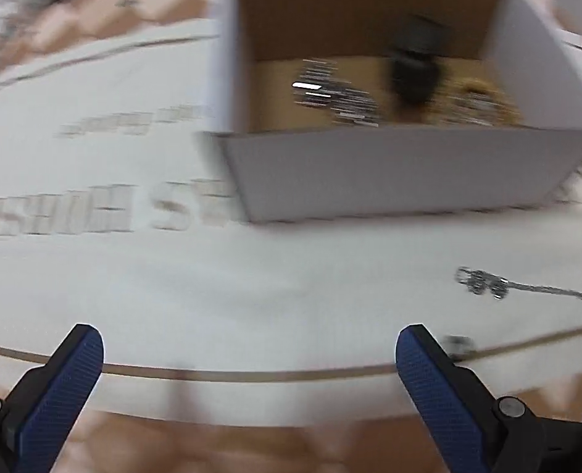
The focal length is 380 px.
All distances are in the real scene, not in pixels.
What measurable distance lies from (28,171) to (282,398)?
213 millimetres

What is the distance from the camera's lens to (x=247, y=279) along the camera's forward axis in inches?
6.95

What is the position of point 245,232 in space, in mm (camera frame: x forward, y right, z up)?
(186, -22, 2)

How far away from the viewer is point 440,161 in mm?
141

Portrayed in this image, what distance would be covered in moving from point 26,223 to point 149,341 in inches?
4.51

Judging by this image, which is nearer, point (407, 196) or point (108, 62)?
point (407, 196)

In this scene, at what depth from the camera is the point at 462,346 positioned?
16.0 cm

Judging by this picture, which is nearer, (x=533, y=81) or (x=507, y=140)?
(x=507, y=140)

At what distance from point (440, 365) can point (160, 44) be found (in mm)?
271

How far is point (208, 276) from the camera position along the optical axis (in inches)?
7.00

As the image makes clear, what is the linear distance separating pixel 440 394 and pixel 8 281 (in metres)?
0.224

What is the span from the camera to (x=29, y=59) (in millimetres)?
258

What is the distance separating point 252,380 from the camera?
0.521 feet

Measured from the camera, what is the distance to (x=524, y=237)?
0.586ft

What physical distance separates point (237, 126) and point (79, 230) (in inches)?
4.51

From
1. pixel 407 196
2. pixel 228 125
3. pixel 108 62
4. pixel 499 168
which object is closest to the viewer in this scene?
pixel 228 125

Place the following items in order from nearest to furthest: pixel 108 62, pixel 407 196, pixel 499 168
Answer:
pixel 499 168 → pixel 407 196 → pixel 108 62

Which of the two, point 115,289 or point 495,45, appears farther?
point 495,45

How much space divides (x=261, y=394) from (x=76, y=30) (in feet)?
1.084

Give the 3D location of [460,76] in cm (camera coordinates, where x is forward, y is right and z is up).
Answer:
(22.0, 11.6, 10.4)

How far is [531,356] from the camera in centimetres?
15.6

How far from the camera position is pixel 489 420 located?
0.225 feet

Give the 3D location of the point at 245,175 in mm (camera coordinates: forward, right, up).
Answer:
(145, -18, 23)
